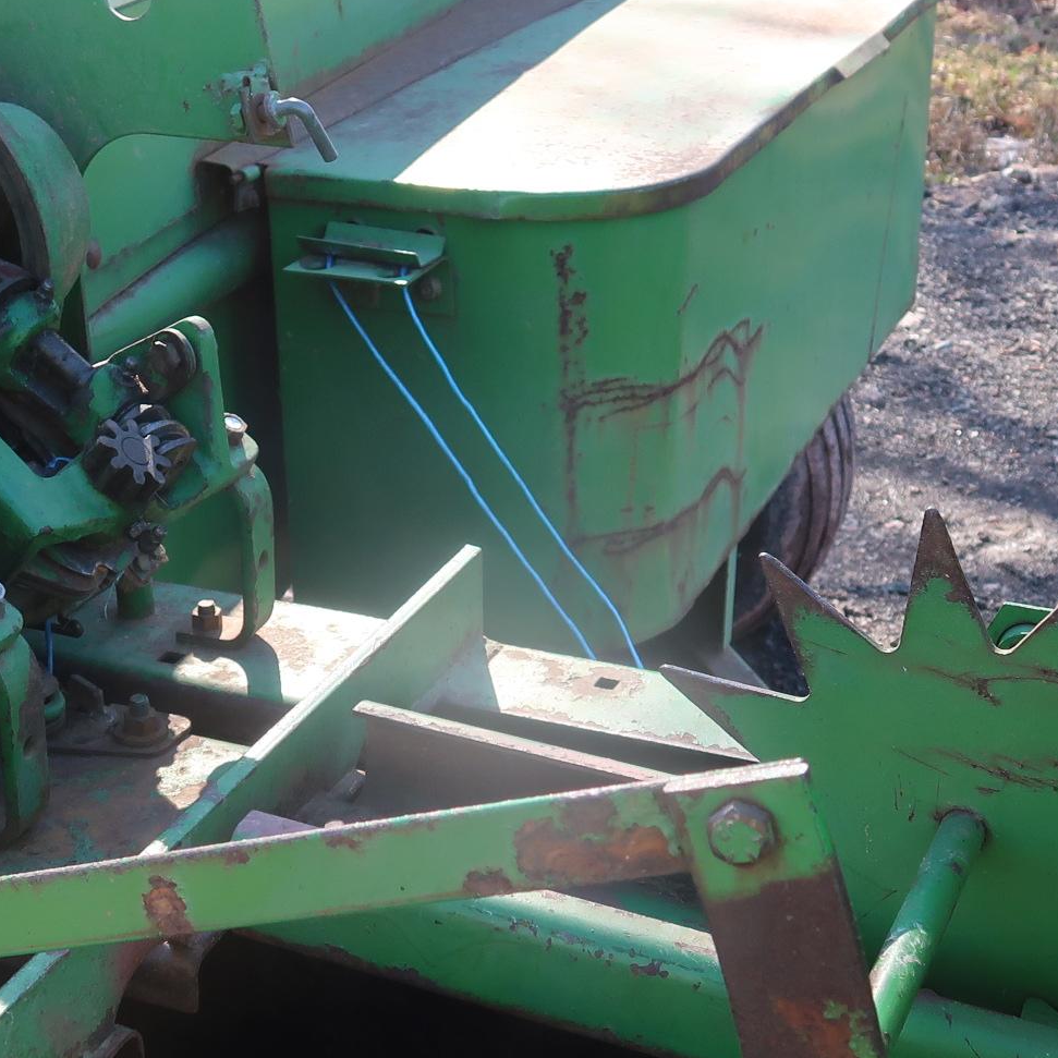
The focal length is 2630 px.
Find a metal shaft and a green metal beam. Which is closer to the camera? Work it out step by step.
Metal shaft: at (924, 919), depth ≈ 81.2 cm
Green metal beam: at (158, 889), depth ≈ 67.4 cm
Comparison: 67.4 < 81.2
Closer to the camera: green metal beam
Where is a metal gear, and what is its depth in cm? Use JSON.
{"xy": [1020, 788], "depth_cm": 86.8}
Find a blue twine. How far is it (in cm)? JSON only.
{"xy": [519, 475], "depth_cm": 129.7}
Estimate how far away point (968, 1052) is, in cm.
87.4
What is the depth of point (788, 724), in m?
0.891
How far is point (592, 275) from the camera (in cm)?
124.7
